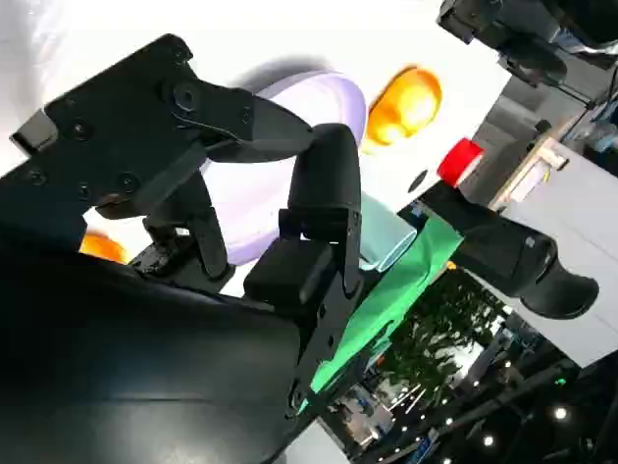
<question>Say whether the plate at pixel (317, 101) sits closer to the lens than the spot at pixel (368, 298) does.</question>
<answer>yep</answer>
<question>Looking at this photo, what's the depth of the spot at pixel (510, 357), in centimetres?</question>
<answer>425.4cm</answer>
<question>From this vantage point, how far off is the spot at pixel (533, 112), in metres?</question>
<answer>2.271m</answer>
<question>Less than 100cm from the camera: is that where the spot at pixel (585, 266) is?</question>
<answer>nope</answer>
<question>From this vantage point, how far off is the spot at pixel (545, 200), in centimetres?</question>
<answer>224.9cm</answer>
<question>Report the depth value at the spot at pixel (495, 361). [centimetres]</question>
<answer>429.0cm</answer>
